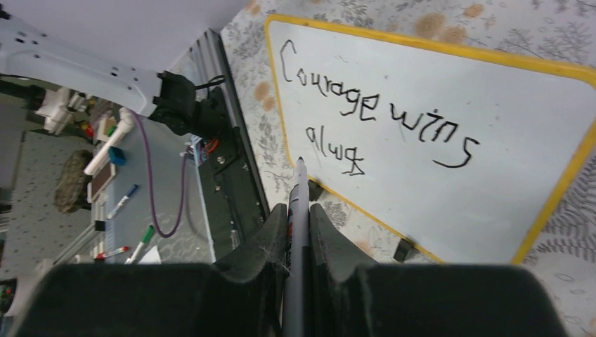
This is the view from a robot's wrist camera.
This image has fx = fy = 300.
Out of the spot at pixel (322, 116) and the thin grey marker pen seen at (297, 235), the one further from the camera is the spot at pixel (322, 116).
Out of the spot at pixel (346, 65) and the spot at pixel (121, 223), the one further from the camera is the spot at pixel (121, 223).
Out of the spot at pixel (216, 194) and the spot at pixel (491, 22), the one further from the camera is the spot at pixel (216, 194).
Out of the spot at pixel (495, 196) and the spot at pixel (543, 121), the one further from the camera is the spot at pixel (495, 196).
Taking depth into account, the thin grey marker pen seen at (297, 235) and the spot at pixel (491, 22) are 39.8 cm apart.
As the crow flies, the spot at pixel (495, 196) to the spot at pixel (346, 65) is 16.1 cm.
